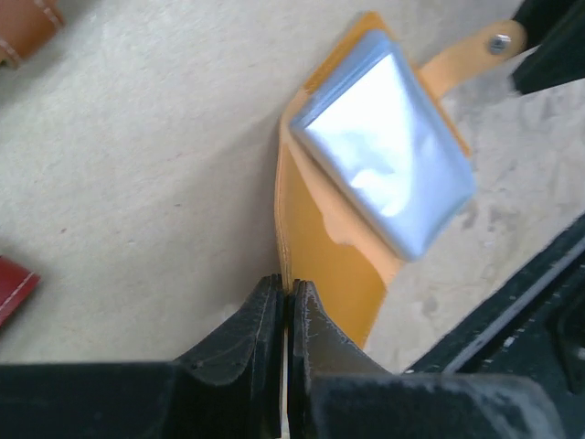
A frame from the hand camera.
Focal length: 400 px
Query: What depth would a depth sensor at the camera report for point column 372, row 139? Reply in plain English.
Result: The camera is separated from point column 372, row 139 by 18.2 cm.
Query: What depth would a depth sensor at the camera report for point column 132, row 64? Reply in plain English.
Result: The camera is separated from point column 132, row 64 by 15.0 cm.
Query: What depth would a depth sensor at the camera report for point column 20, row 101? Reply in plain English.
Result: The camera is separated from point column 20, row 101 by 13.3 cm.
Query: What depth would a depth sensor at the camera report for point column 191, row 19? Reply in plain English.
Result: The camera is separated from point column 191, row 19 by 16.0 cm.
